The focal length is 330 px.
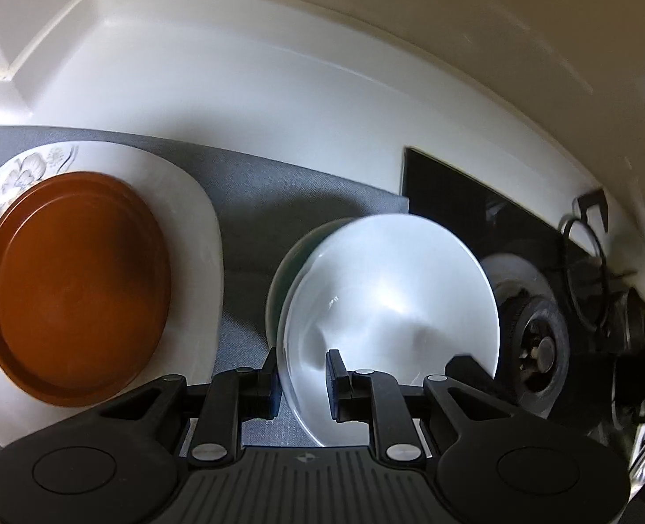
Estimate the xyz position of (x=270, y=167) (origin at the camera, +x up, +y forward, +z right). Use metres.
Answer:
(0.072, 0.244, -0.039)

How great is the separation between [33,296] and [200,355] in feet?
0.40

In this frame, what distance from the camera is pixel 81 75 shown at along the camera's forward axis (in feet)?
0.70

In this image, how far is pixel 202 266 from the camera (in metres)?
0.19

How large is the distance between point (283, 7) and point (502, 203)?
0.30 metres

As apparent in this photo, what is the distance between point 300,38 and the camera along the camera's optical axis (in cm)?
27.0

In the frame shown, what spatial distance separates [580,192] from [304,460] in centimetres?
53.0

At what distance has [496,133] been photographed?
13.10 inches

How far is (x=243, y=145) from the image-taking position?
0.804 ft

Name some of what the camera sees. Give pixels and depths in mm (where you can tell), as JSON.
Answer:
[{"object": "grey worktop mat", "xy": [267, 195], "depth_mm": 238}, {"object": "teal-green bowl", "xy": [297, 257]}, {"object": "round white bowl", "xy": [390, 301], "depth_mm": 174}, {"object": "round brown plate", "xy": [74, 283], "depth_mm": 165}]

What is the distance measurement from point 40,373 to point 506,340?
0.36m

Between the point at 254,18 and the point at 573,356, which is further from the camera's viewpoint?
the point at 573,356

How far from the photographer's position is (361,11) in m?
0.24

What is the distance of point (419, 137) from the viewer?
307mm

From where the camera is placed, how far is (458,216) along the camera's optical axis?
0.982 ft

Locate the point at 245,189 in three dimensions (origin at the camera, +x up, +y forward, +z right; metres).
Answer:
(0.053, 0.234, -0.055)

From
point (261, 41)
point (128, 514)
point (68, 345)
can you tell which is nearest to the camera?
point (128, 514)

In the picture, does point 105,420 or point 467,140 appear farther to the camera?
point 467,140
